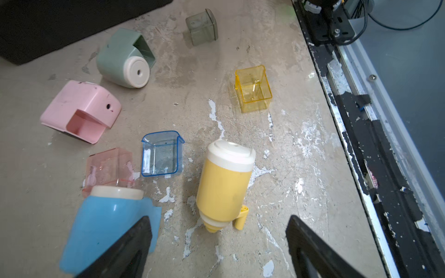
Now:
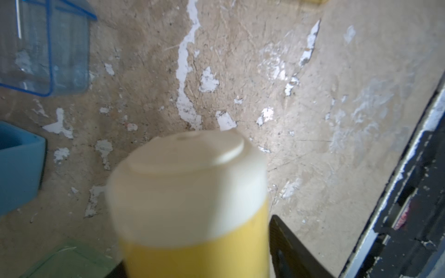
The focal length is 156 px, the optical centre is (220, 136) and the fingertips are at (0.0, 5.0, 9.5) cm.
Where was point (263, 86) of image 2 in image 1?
[259, 142]
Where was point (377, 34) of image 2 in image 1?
[294, 108]
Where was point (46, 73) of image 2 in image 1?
[162, 171]
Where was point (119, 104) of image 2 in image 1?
[197, 173]
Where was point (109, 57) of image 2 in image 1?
[190, 155]
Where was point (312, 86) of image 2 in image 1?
[280, 134]
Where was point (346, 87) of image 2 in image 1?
[294, 129]
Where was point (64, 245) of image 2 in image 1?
out of view
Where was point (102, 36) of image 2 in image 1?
[186, 147]
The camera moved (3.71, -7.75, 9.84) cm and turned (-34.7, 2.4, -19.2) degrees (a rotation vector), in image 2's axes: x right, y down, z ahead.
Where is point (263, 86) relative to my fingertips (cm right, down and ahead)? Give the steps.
In image 1: (259, 142)
Lens distortion: small, but non-square pixels can throw off triangulation
Estimated depth ≈ 10.9 cm
Right of the camera ≈ 2.9 cm
Down from the camera ≈ -3.3 cm
Offset = (right, down, depth) − fingertips = (2.9, -3.3, 10.9) − (0.0, 5.0, 9.5) = (2.9, -8.3, 1.4) cm
Between the fingers? no
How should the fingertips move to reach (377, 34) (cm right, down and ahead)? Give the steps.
In image 1: (294, 108)
Lens distortion: small, but non-square pixels can throw off triangulation
Estimated depth ≈ 10.2 cm
Right of the camera ≈ 10.3 cm
Down from the camera ≈ -6.2 cm
Offset = (right, down, depth) − fingertips = (10.3, -6.2, 10.2) − (0.0, 5.0, 9.5) = (10.3, -11.2, 0.7) cm
Between the fingers? no
